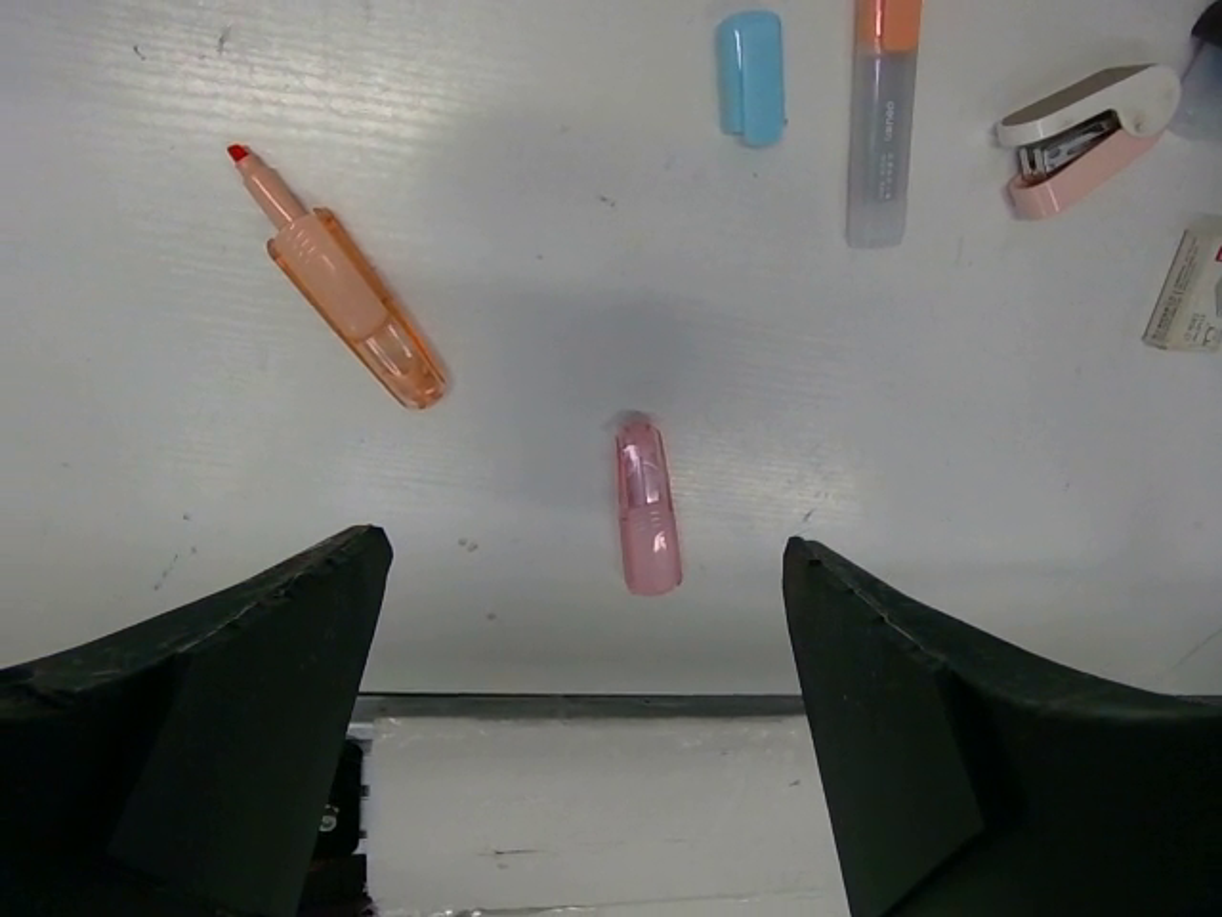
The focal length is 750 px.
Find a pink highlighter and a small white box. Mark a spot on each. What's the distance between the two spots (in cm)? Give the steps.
Pink highlighter: at (646, 507), depth ~ 33.9 cm
Small white box: at (1188, 287), depth ~ 34.5 cm
Gap in the image plane ~ 27.3 cm
Depth gap = 34.5 - 33.9 = 0.6 cm
Straight-line distance = sqrt(gap in the image plane**2 + depth gap**2) = sqrt(27.3**2 + 0.6**2) = 27.3 cm
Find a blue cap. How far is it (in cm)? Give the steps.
Position in the image: (751, 77)
Edge pixels: (719, 81), (783, 77)
Apparent size = sqrt((783 - 719)**2 + (81 - 77)**2) = 64 px
True size ~ 2.4 cm
Distance = focal length * true size / apparent size = 750 * 2.4 / 64 = 28.1 cm
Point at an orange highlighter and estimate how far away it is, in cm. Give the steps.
Position in the image: (340, 283)
Edge pixels: (306, 297), (361, 250)
Apparent size = sqrt((361 - 306)**2 + (297 - 250)**2) = 72 px
True size ~ 2.7 cm
Distance = focal length * true size / apparent size = 750 * 2.7 / 72 = 28.1 cm
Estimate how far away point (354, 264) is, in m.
0.279
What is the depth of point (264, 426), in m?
0.305
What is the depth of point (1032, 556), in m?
0.408
